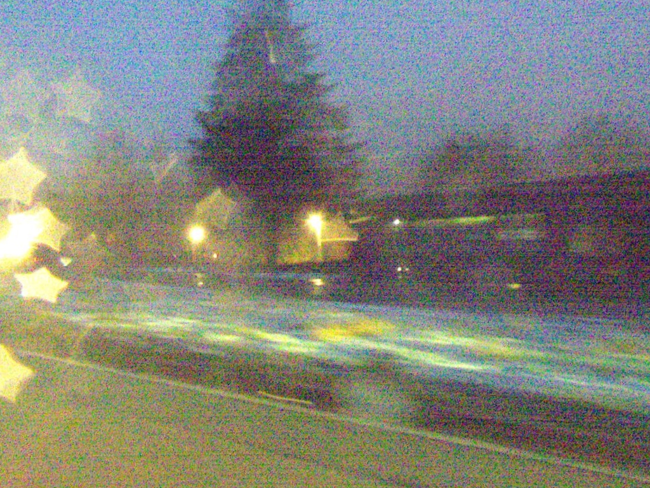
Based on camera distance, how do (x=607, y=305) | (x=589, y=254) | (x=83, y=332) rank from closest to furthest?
1. (x=83, y=332)
2. (x=607, y=305)
3. (x=589, y=254)

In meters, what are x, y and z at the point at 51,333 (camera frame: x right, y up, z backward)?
(-4.30, -1.37, -9.62)

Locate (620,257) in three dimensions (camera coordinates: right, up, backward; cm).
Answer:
(1190, -53, -2683)

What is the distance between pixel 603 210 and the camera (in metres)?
26.1

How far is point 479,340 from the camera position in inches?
421

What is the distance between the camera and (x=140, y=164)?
55275 mm

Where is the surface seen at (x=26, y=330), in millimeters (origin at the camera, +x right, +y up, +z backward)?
(-4934, -1382, -10101)

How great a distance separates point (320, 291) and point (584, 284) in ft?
32.9

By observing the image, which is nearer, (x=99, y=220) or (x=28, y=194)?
(x=28, y=194)

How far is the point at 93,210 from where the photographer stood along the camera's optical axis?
2315 inches

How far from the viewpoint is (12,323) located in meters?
10.6

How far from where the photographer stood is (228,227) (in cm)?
5187

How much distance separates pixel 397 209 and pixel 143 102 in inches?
1274

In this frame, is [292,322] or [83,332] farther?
[292,322]

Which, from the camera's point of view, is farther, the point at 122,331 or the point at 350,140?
the point at 350,140

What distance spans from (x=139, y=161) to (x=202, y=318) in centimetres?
4490

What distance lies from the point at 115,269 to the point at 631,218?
1533 inches

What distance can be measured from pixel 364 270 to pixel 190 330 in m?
26.2

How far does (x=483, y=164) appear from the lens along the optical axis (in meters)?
75.2

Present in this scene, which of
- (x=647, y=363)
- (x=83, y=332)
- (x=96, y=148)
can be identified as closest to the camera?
(x=647, y=363)

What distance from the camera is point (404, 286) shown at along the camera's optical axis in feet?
89.1

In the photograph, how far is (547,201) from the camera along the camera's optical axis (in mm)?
27888

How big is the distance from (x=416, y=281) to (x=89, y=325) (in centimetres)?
2117
